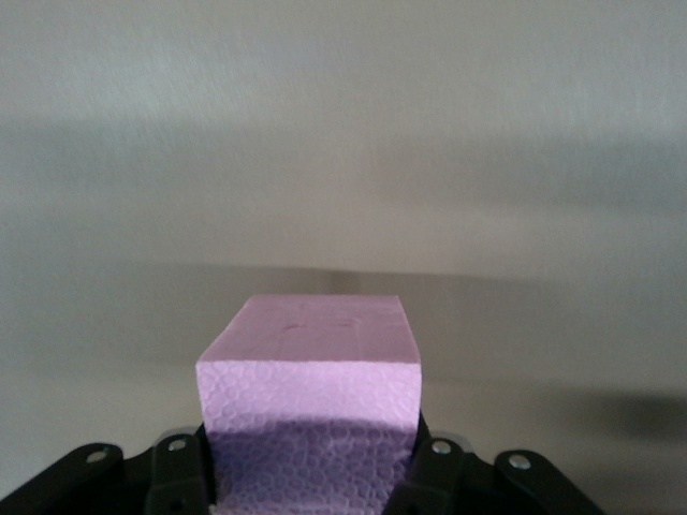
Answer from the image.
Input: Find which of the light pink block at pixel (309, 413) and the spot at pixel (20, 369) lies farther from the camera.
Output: the spot at pixel (20, 369)
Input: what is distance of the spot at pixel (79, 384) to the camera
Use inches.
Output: approx. 9.9 in
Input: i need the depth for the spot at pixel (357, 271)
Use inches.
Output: approx. 8.5 in
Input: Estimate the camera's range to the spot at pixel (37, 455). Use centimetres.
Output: approx. 27.2 cm
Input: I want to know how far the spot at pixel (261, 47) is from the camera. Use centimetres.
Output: approx. 18.6 cm
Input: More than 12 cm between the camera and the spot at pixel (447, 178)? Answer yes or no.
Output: yes
